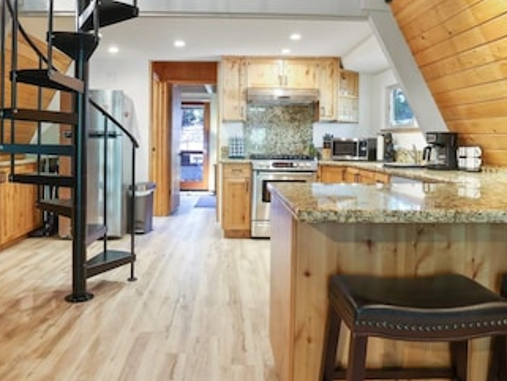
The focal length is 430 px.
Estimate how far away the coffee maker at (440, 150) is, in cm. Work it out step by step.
Endpoints: (440, 131), (440, 169)
Physical span ≈ 29.0 cm
Apparent span = 169 - 131 = 38 px
Distance from the camera = focal length × physical span / apparent span = 430 × 29.0 / 38 = 328.2 cm
